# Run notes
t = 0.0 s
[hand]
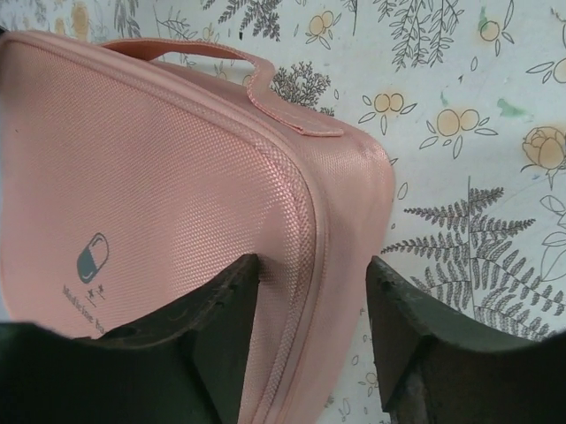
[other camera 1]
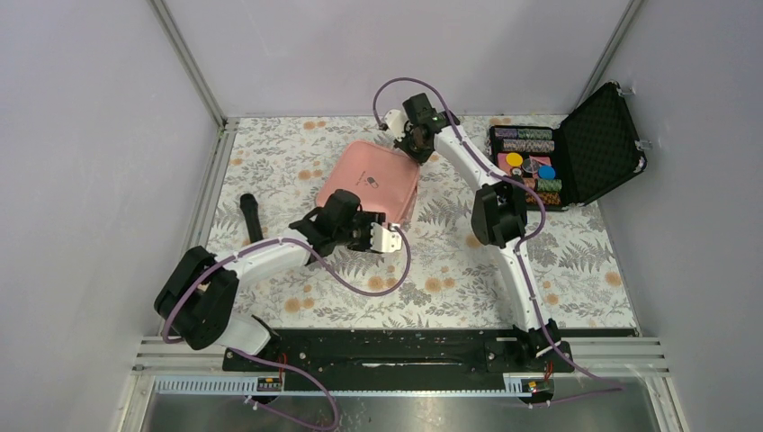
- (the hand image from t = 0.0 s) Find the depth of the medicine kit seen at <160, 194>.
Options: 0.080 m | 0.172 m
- 0.172 m
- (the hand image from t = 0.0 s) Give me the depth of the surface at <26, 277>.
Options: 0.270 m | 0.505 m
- 0.270 m
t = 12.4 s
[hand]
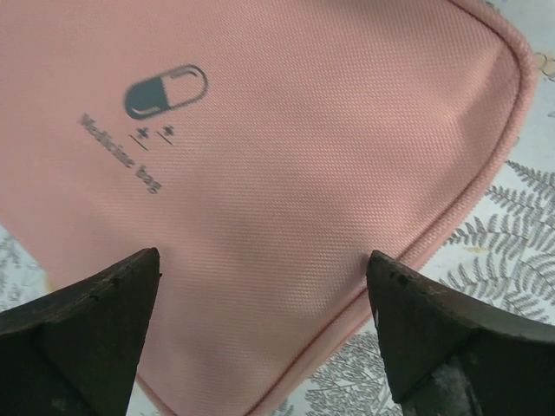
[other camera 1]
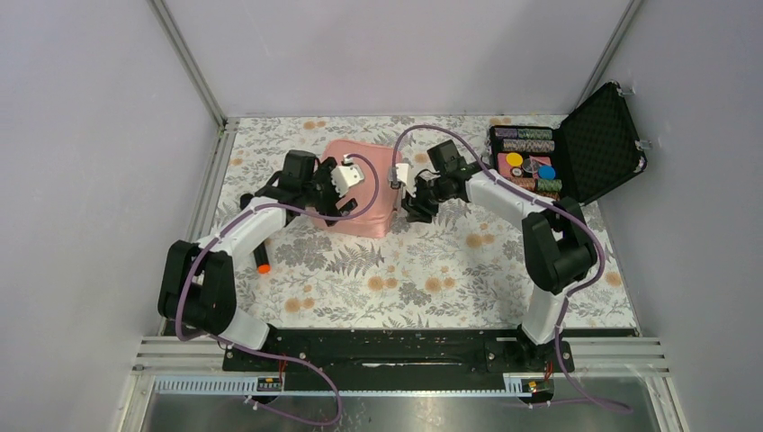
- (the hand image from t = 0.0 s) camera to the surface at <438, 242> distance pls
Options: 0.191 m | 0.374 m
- 0.191 m
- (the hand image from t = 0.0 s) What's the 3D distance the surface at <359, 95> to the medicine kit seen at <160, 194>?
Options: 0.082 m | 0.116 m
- 0.116 m
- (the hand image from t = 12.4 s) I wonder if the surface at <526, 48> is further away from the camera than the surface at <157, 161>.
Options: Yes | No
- No
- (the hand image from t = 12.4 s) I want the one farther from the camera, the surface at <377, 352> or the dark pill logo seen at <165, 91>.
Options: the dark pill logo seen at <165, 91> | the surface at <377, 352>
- the surface at <377, 352>
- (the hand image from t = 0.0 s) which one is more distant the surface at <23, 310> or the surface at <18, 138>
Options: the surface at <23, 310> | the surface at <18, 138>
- the surface at <23, 310>
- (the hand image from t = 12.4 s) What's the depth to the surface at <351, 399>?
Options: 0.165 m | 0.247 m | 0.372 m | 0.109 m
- 0.247 m
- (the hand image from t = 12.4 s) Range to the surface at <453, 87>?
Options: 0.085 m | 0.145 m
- 0.145 m
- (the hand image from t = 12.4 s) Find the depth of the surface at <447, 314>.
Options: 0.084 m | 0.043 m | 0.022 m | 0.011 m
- 0.084 m
